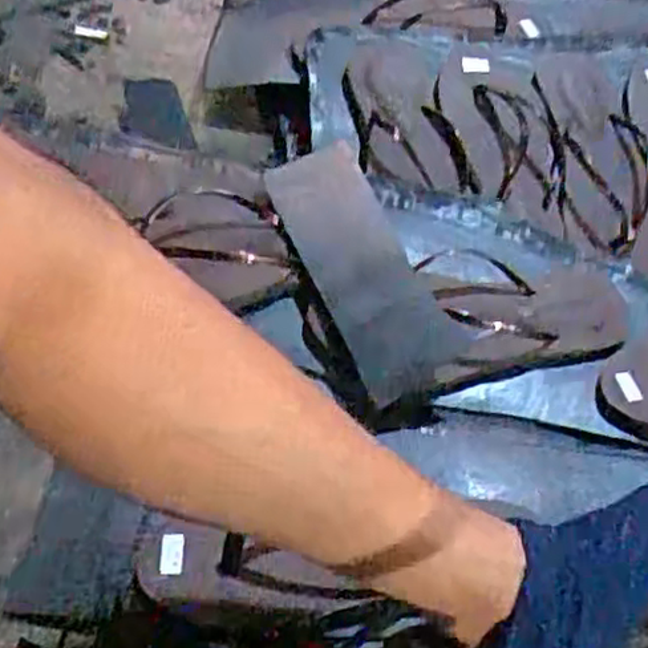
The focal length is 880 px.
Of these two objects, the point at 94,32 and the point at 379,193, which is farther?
the point at 94,32

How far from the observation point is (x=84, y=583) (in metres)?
0.529

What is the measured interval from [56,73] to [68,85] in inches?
0.75

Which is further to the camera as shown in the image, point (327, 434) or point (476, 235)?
point (476, 235)

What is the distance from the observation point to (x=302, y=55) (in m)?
0.779

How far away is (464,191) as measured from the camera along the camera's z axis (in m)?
0.714

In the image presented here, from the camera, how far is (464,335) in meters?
0.641

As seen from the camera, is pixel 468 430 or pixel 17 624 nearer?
pixel 17 624

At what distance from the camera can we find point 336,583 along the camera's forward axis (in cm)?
52.6

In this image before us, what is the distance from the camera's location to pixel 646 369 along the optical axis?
0.648 metres

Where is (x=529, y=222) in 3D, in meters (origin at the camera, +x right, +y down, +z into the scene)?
(0.168, -0.084, 0.713)

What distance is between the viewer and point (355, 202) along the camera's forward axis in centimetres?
69.3

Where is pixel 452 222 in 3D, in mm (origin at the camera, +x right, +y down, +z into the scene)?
(102, -81, 693)

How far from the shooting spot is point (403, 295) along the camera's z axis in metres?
0.644

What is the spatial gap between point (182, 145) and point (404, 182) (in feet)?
0.684

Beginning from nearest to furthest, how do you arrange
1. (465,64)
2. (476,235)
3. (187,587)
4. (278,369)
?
(278,369)
(187,587)
(476,235)
(465,64)

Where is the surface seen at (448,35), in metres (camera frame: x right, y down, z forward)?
(0.115, -0.268, 0.798)

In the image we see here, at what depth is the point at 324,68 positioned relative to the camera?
78.2 cm

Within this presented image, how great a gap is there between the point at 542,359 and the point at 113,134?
430 millimetres

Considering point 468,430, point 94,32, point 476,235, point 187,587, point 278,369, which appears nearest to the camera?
point 278,369

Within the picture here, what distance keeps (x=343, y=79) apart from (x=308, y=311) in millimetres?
246

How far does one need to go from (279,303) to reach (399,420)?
12.0 cm

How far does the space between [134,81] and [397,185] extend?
0.269m
